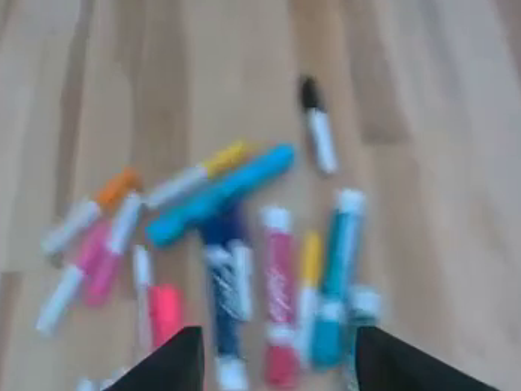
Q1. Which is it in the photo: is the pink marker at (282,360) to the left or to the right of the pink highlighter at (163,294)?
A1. Right

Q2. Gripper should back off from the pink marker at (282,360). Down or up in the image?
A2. Up

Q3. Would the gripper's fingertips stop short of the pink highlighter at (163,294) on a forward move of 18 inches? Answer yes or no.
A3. No

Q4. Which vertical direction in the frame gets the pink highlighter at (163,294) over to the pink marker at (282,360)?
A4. Down

